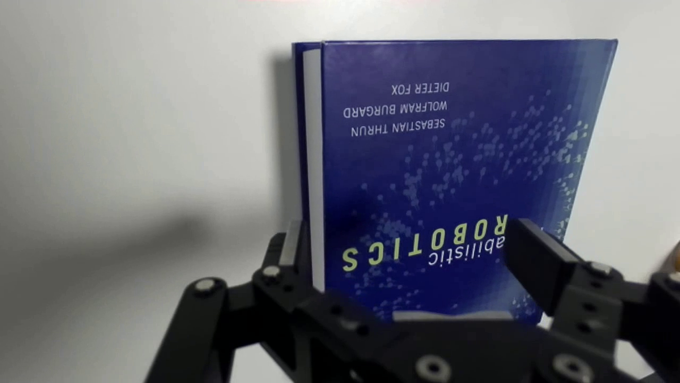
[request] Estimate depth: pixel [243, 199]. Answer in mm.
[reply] 214 mm
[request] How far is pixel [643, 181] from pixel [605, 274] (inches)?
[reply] 13.3 in
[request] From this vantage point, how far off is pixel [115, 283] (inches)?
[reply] 8.0 in
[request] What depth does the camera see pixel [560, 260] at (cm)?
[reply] 12.4 cm
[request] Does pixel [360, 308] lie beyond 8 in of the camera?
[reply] no
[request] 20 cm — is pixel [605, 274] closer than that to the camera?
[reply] yes
